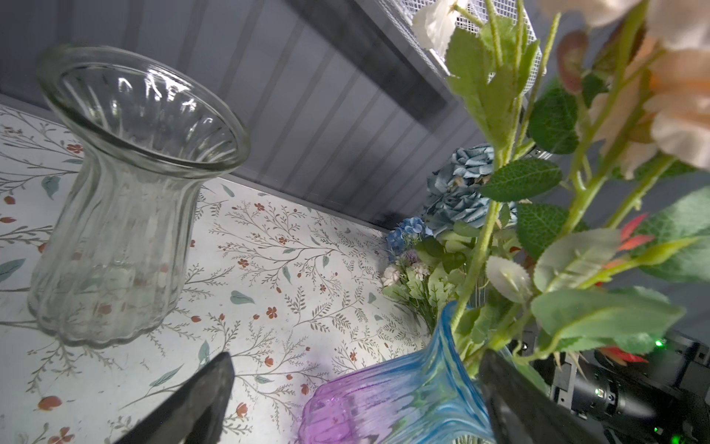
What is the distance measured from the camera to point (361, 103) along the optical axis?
18.63 inches

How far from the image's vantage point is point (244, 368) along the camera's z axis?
0.283 m

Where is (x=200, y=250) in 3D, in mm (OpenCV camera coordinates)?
(-211, 36, 337)

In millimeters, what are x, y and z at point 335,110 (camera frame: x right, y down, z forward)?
(-38, -197, 467)

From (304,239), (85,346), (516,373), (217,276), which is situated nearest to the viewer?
(516,373)

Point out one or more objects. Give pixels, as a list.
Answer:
- empty clear ribbed glass vase [126,192]

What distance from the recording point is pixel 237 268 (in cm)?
35.6

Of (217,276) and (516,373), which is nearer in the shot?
(516,373)

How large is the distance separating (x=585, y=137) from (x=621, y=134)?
0.012 m

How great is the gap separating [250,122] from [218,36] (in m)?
0.121

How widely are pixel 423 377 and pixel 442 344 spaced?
0.129ft

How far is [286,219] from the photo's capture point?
19.13 inches

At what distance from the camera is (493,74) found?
14.5 cm

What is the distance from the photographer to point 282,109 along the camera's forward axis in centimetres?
43.9

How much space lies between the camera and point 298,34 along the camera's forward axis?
0.369 m

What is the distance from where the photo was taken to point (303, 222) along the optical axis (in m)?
0.512

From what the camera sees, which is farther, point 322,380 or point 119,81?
point 322,380
